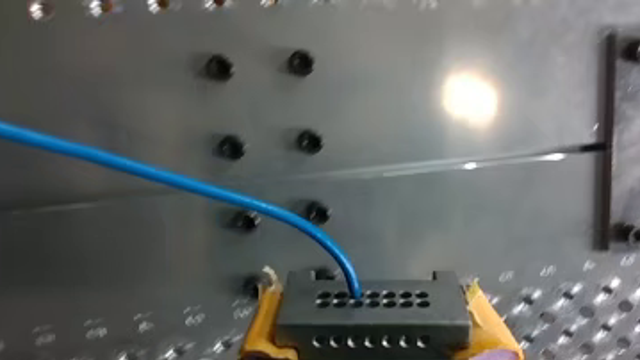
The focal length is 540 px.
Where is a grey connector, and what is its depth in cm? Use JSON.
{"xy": [373, 309], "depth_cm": 11.7}
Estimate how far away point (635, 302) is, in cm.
26.2
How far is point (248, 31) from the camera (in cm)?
20.2
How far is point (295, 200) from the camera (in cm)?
22.1
